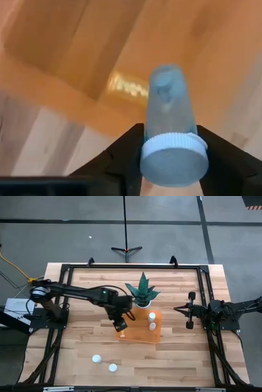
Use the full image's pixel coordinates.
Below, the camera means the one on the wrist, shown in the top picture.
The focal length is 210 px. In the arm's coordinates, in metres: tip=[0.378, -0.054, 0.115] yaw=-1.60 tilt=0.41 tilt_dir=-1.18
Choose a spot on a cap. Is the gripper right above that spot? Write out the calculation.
Cap: at (174, 157)
Spot straight below the gripper: (120, 98)
Error right in the image ≈ -0.013 m, after correcting for the viewing angle (in raw pixels, the point is right of the landing spot)
Error up in the image ≈ 0.004 m
Image right, in the arm's axes = (cos(yaw), sin(yaw)) = (cos(-1.60), sin(-1.60)) = (-0.029, -1.000)
Image up, in the arm's axes = (-sin(yaw), cos(yaw)) = (1.000, -0.029)
Move = error right * image right + error up * image up = -0.013 * (-0.029, -1.000) + 0.004 * (1.000, -0.029) = (0.004, 0.013) m
New position = tip + move = (0.378, -0.054) + (0.004, 0.013) = (0.382, -0.041) m
Length of the move = sqrt(0.004^2 + 0.013^2) = 0.014 m
Lined up (within 0.02 m)? 0.014 < 0.02, so yes
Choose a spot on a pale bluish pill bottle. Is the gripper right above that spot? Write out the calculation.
Pale bluish pill bottle: at (168, 113)
Spot straight below the gripper: (120, 98)
Error right in the image ≈ -0.008 m, after correcting for the viewing angle (in raw pixels, the point is right of the landing spot)
Error up in the image ≈ 0.017 m, after correcting for the viewing angle (in raw pixels, the point is below the landing spot)
Image right, in the arm's axes = (cos(yaw), sin(yaw)) = (cos(-1.60), sin(-1.60)) = (-0.029, -1.000)
Image up, in the arm's axes = (-sin(yaw), cos(yaw)) = (1.000, -0.029)
Move = error right * image right + error up * image up = -0.008 * (-0.029, -1.000) + 0.017 * (1.000, -0.029) = (0.017, 0.008) m
New position = tip + move = (0.378, -0.054) + (0.017, 0.008) = (0.395, -0.046) m
Length of the move = sqrt(0.017^2 + 0.008^2) = 0.019 m
Lined up (within 0.02 m)? 0.019 < 0.02, so yes
